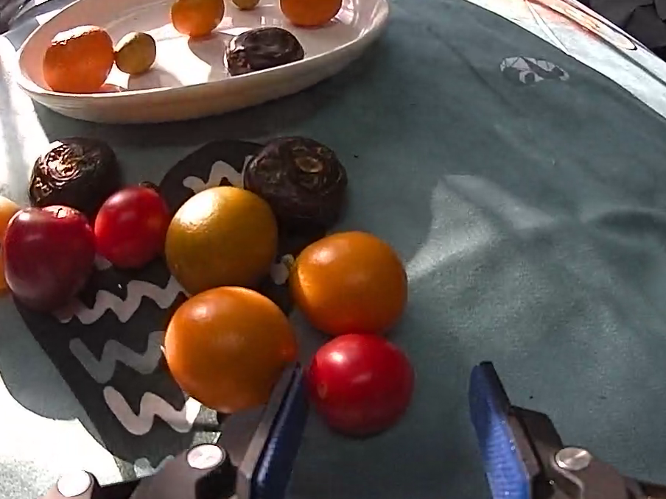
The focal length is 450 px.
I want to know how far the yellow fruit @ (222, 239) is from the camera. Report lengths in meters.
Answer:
The camera is 0.138 meters from the yellow fruit @ (222, 239).
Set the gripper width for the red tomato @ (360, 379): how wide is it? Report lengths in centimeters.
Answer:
Best guess: 2.9 centimeters.
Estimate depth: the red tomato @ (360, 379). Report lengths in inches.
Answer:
Maybe 4.6 inches.
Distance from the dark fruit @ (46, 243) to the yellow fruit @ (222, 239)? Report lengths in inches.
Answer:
Best guess: 2.7 inches.
